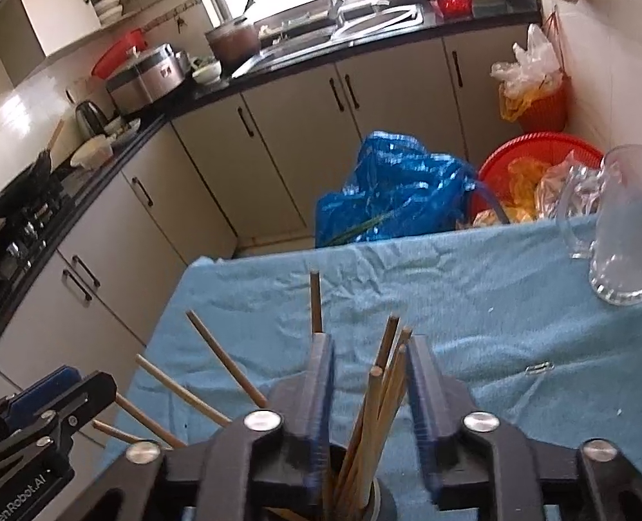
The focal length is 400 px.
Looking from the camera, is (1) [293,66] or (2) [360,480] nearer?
(2) [360,480]

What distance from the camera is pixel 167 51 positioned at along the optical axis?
4.484 feet

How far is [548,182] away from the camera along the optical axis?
710 millimetres

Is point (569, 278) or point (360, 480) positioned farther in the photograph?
point (569, 278)

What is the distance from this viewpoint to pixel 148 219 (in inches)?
52.17

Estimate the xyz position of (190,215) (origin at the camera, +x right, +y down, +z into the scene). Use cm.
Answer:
(-54.0, -17.8, 155.8)

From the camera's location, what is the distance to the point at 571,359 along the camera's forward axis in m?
0.312

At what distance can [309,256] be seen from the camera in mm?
556

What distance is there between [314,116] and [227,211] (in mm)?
649

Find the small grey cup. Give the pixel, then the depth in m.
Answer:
[366, 520], 0.211 m

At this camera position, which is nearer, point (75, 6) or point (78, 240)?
point (78, 240)

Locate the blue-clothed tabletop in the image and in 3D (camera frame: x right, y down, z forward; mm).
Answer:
[566,377], at (223, 112, 303)

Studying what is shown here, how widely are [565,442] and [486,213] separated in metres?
0.520

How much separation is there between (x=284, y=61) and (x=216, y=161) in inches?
20.01

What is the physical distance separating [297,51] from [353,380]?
1303 millimetres

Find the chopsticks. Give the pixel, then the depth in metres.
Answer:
(373, 415), 0.180 metres

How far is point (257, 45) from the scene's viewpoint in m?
1.572

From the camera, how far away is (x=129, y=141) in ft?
4.246

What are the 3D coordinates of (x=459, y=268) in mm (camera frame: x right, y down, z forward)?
(162, 10, 445)

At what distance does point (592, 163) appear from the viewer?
64.3 centimetres
